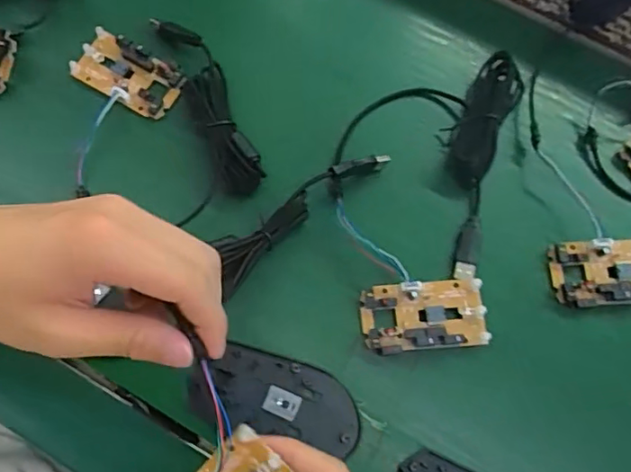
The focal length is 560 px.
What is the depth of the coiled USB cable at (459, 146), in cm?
39.4
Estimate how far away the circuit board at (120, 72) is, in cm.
41.3
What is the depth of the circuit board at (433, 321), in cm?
36.9
